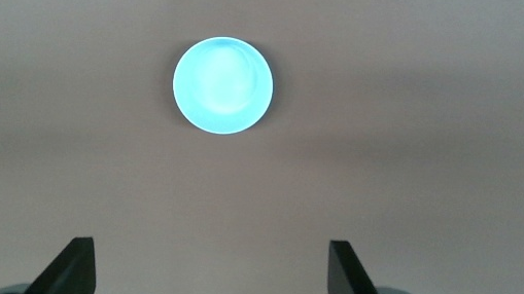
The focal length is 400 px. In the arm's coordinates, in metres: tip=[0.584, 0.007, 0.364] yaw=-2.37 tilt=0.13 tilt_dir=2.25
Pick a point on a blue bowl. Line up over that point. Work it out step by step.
Blue bowl: at (223, 85)
Spot straight below the gripper: (233, 81)
Gap right in the picture ≈ -0.013 m
Gap up in the picture ≈ -0.005 m
Picture right, in the arm's axes = (cos(yaw), sin(yaw)) = (cos(-2.37), sin(-2.37)) = (-0.717, -0.697)
Picture up, in the arm's axes = (-sin(yaw), cos(yaw)) = (0.697, -0.717)
Move = gap right × picture right + gap up × picture up = -0.013 × (-0.717, -0.697) + (-0.005) × (0.697, -0.717) = (0.006, 0.013) m
New position = tip + move = (0.584, 0.007) + (0.006, 0.013) = (0.590, 0.020) m
Distance to move = √(0.006² + 0.013²) = 0.014 m
Lined up to begin with (within 0.02 m)? 0.014 < 0.02, so yes
